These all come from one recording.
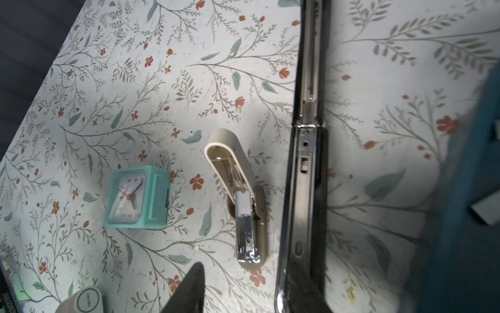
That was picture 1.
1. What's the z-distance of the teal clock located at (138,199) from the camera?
212 mm
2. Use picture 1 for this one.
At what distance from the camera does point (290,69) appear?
207 mm
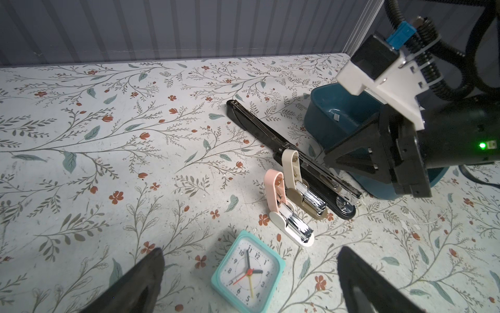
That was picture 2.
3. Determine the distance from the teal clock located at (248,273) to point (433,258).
285 mm
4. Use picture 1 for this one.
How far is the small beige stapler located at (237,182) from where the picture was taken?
168 mm
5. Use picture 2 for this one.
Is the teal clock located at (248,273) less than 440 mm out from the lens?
Yes
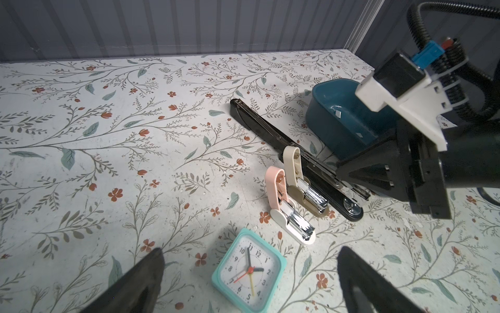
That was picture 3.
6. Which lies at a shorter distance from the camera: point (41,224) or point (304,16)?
Point (41,224)
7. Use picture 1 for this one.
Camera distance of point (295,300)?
87 mm
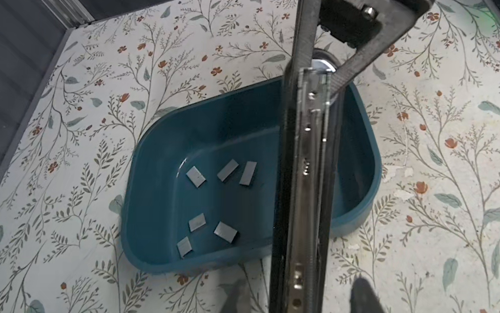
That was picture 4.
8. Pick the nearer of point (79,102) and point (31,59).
Point (79,102)
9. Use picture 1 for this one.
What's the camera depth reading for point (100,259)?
242 mm
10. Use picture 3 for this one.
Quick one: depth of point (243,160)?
298 mm
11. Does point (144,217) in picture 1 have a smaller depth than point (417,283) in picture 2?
Yes
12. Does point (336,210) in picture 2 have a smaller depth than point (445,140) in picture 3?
No
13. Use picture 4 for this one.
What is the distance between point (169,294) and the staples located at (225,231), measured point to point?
76 mm
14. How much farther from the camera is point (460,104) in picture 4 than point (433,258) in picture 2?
82 mm
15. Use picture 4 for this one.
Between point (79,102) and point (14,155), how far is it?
112 mm
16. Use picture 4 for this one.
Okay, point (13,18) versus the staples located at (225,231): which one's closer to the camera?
The staples located at (225,231)
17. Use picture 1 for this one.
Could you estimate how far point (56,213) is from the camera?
296 mm
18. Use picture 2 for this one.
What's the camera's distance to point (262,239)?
233 mm
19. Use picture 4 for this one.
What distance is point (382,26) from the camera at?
169 mm
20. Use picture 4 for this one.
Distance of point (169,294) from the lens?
374 mm
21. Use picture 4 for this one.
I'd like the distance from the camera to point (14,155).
572 mm
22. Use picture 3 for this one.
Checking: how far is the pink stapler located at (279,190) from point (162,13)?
474 mm
